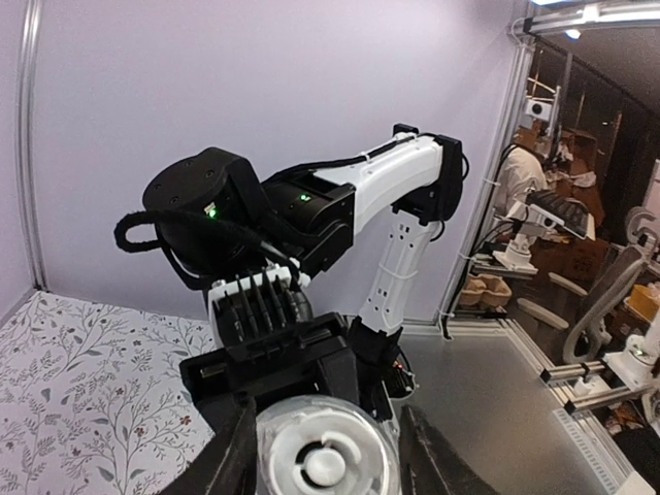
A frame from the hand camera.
The spot at pixel (x=68, y=415) and the spot at pixel (x=553, y=134): which of them is farther from the lens?
Answer: spot at pixel (x=553, y=134)
Camera-wise, the spot at pixel (x=208, y=81) or the spot at pixel (x=523, y=212), which is closer?
Answer: spot at pixel (x=208, y=81)
Quick check: how far is the spot at pixel (x=581, y=454) from the spot at pixel (x=553, y=134), in millimetres?
Answer: 647
I want to know how far the spot at pixel (x=632, y=197) is from the camera. (in millimetres)
Answer: 2986
What's the depth to the spot at pixel (x=581, y=454), in millimetres?
Answer: 477
Quick check: how far is the spot at pixel (x=632, y=197) from the spot at pixel (x=68, y=415), in millimetres?
Answer: 4782
Depth to the spot at pixel (x=127, y=311), please. (in millimetres)
Answer: 662
